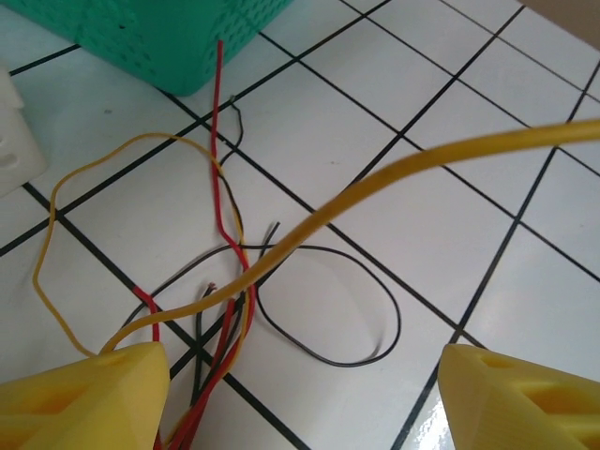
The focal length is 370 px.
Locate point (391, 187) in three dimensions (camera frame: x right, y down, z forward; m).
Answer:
(0.061, -0.026, 0.244)

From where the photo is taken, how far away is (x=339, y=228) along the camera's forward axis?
0.221m

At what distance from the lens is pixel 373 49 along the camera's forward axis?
31.3 cm

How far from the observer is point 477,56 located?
34.4cm

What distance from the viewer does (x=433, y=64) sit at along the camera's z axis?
32.1cm

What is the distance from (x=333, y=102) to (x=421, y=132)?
0.070m

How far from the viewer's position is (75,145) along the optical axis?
0.692ft

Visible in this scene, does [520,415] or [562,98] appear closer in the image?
[520,415]

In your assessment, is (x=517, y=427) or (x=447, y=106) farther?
(x=447, y=106)

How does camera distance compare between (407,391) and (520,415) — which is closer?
(520,415)

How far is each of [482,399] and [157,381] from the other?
7.3 cm

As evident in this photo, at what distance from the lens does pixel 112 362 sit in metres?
0.080

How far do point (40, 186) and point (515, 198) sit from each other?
30.0 centimetres

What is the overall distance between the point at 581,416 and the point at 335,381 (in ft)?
0.423

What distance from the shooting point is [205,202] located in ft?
0.694

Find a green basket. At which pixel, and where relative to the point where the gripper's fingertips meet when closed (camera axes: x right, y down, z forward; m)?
(179, 38), offset (-0.066, -0.137, 0.107)

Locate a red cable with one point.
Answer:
[215, 123]

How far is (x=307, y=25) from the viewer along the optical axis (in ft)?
1.017

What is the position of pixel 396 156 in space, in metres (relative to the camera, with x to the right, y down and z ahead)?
(0.068, -0.050, 0.259)
